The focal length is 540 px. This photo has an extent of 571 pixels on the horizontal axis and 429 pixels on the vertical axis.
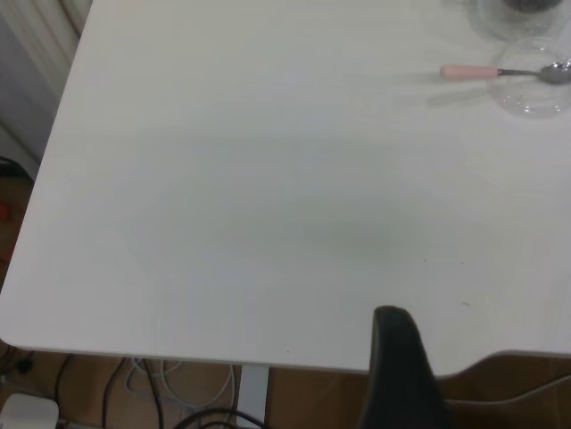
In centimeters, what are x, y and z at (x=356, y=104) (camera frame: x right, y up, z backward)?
(6.6, 11.9, -55.7)

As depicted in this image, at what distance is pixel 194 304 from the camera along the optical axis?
1.592ft

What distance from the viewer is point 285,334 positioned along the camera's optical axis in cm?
46.8

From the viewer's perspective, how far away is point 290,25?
60.8 centimetres

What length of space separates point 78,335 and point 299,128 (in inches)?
11.14

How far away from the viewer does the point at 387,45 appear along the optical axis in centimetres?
58.4

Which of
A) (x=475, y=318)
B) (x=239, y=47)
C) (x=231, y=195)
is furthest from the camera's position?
(x=239, y=47)

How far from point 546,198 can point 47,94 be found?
0.829 m

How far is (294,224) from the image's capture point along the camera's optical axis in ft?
1.669

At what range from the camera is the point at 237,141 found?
1.810 feet

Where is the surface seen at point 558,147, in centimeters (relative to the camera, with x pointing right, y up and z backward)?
(25.0, 6.9, -51.7)

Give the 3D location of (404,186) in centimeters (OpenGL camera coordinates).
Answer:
(10.6, 3.3, -51.5)

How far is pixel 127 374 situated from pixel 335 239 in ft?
3.757

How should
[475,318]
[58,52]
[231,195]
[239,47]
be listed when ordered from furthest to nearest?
[58,52] > [239,47] > [231,195] > [475,318]

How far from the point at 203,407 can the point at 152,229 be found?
102.8 centimetres

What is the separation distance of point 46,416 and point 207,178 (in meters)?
1.096

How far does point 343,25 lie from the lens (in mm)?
600

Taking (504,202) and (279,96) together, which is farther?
(279,96)

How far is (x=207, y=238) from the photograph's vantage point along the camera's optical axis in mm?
510

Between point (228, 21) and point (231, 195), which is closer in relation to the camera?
point (231, 195)

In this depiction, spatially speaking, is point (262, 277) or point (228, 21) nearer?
point (262, 277)

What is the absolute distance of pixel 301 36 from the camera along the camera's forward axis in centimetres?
59.9

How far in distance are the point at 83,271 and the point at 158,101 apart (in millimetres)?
194
